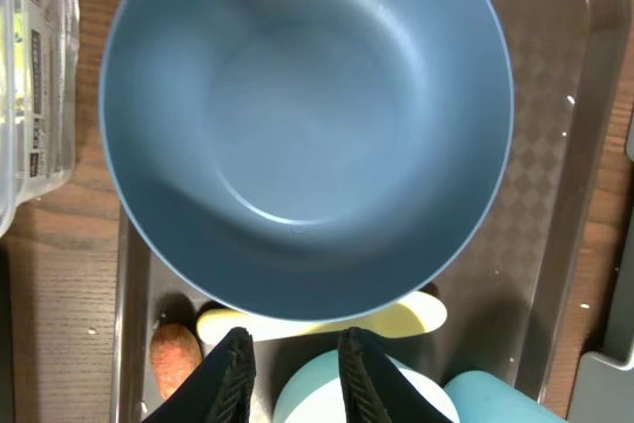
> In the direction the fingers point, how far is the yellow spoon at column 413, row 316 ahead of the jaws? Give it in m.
about 0.125 metres
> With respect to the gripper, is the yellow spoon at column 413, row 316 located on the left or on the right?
right
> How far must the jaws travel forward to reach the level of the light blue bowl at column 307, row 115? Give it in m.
about 0.155 metres
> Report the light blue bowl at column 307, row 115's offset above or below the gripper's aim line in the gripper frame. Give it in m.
up: 0.024 metres
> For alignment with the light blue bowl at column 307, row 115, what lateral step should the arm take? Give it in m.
right: 0.009 metres
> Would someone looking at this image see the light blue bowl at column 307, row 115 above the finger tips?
yes
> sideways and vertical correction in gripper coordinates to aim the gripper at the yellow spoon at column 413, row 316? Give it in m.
right: 0.080 metres and down: 0.100 metres
